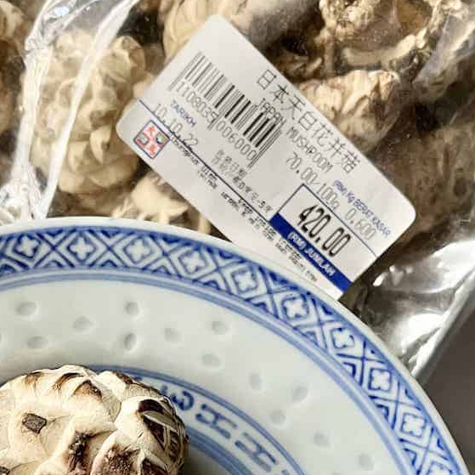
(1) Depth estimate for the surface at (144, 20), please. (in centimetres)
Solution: 34.5 centimetres
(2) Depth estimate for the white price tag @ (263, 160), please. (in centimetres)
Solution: 34.7 centimetres
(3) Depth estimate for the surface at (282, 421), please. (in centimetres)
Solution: 35.6 centimetres
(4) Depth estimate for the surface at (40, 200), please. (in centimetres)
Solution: 35.4 centimetres
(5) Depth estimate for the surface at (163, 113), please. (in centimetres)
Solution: 34.4 centimetres
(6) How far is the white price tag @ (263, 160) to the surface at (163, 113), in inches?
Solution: 0.9 inches
